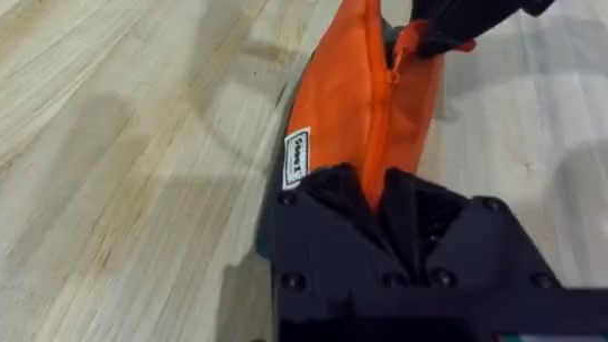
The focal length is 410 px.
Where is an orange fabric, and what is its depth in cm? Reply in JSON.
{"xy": [362, 109], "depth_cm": 21.3}
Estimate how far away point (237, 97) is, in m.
0.319
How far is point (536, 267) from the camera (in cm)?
10.5
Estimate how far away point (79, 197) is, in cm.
24.7
